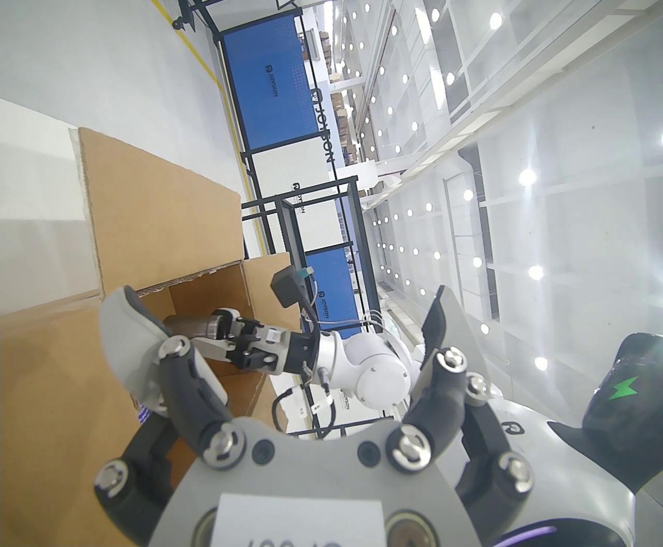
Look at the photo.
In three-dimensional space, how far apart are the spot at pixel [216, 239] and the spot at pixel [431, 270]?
640 centimeters.
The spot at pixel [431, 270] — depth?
602 centimeters.
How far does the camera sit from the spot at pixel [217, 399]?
8 centimeters.
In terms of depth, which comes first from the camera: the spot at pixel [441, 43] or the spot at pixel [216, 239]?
The spot at pixel [216, 239].
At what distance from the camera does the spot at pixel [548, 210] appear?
327 centimeters.
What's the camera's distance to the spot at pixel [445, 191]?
505 centimeters.
